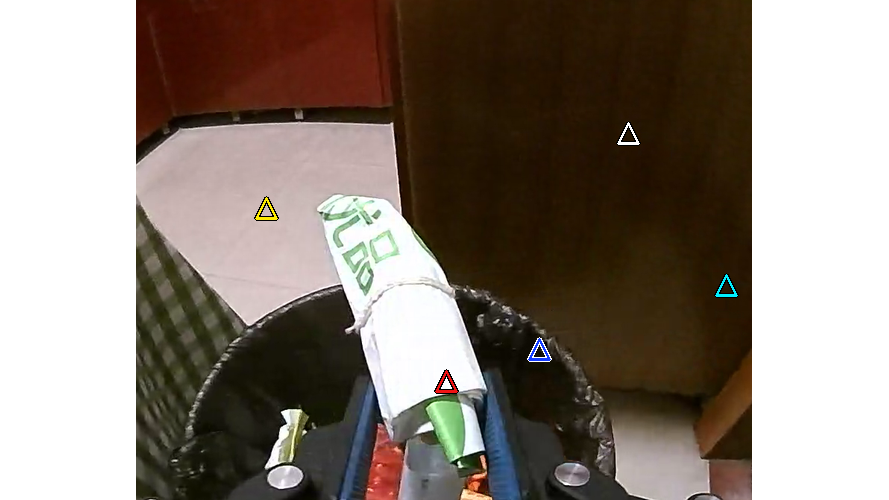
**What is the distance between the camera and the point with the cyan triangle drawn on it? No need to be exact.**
55 centimeters

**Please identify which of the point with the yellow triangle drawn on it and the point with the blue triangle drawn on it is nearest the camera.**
the point with the blue triangle drawn on it

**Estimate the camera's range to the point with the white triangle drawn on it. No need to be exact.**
46 centimeters

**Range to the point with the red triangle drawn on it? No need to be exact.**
10 centimeters

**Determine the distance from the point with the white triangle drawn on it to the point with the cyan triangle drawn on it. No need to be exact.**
27 centimeters

